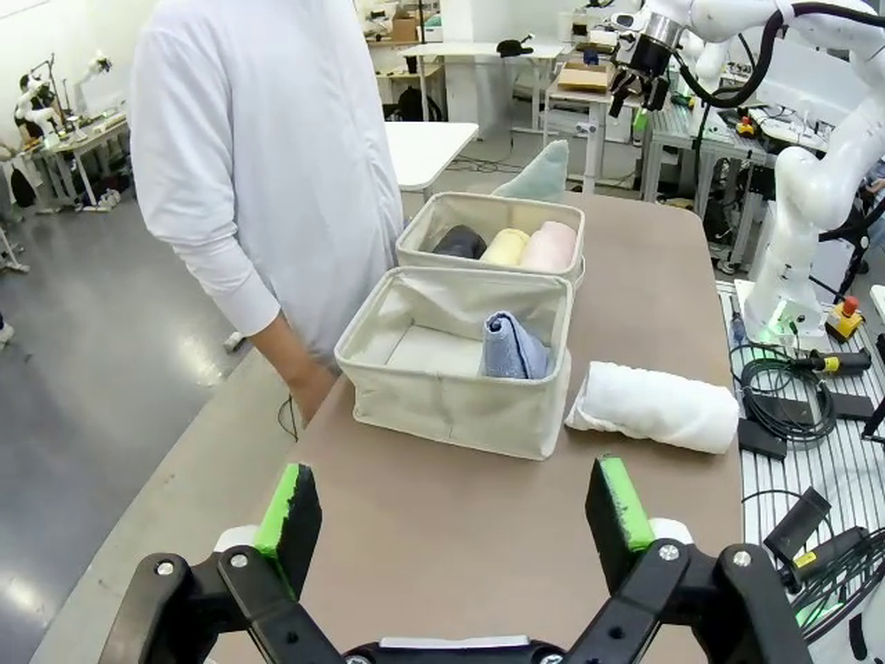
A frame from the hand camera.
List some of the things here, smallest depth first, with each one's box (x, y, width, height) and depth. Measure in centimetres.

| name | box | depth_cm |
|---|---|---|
| blue rolled cloth | [483, 311, 66, 68] | 53.1 |
| white rolled towel | [566, 362, 172, 92] | 57.6 |
| beige fabric storage basket | [336, 267, 236, 192] | 77.1 |
| pink rolled towel | [520, 221, 57, 52] | 80.6 |
| yellow rolled towel | [480, 228, 50, 39] | 83.3 |
| dark gray rolled cloth | [431, 225, 56, 35] | 87.8 |
| beige fabric storage basket | [397, 192, 188, 97] | 91.0 |
| light green cloth | [492, 140, 78, 63] | 97.5 |
| white table | [386, 122, 92, 79] | 148.9 |
| white table | [643, 102, 127, 164] | 201.3 |
| cardboard box | [559, 62, 54, 31] | 204.4 |
| white table | [400, 42, 166, 89] | 294.0 |
| white table | [33, 113, 96, 99] | 332.7 |
| cardboard box | [390, 18, 28, 24] | 363.3 |

